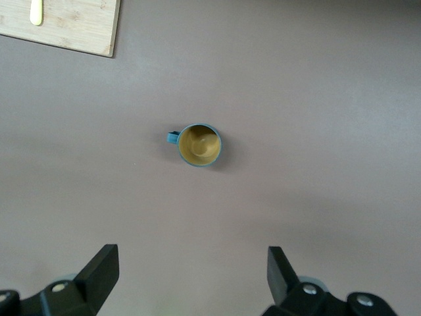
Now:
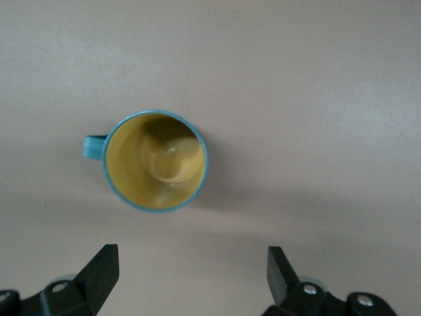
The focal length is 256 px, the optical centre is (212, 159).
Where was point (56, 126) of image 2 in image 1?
[144, 125]
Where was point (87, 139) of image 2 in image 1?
[169, 134]
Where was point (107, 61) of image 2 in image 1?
[172, 93]
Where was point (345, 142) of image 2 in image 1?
[294, 140]
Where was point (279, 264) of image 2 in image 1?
on the gripper
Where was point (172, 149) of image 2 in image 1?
[203, 140]
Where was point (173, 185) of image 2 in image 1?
[202, 158]
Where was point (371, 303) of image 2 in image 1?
on the gripper
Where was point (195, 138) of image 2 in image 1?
[215, 134]
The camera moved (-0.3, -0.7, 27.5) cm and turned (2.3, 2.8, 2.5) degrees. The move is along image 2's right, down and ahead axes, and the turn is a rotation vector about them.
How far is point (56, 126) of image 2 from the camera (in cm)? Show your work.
Match in image 1: (144, 125)
Lens distortion: small
Without the rotation = (144, 125) rotated by (-2.3, -2.8, -2.5) degrees = (130, 138)
Shift in x = 130 - 56 = 74 px
Pixels from centre = 130 - 212 = -82 px
Depth = (focal length · move right - pixels from centre · move ahead) / shift = (256 · (-0.3) - (-82) · 27.5) / 74 = (-76.8 - (-2255)) / 74 = 2178.2 / 74 = 29.4 cm
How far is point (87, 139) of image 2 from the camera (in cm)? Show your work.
Match in image 1: (169, 134)
Lens distortion: small
Without the rotation = (169, 134) rotated by (-2.3, -2.8, -2.5) degrees = (155, 146)
Shift in x = 155 - 87 = 68 px
Pixels from centre = 155 - 212 = -57 px
Depth = (focal length · move right - pixels from centre · move ahead) / shift = (256 · (-0.3) - (-57) · 27.5) / 68 = (-76.8 - (-1567.5)) / 68 = 1490.7 / 68 = 21.9 cm
